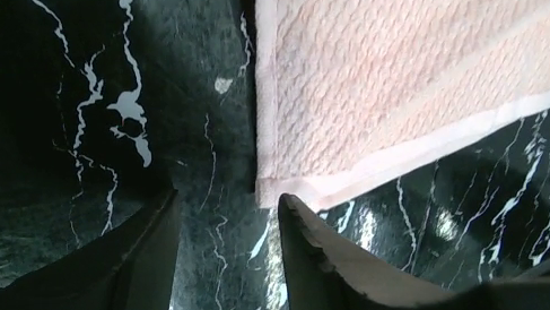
the pink terry towel near 425,1 left/right of gripper	Right.
sensor-to-pink terry towel near 425,1 distance	0.160 metres.
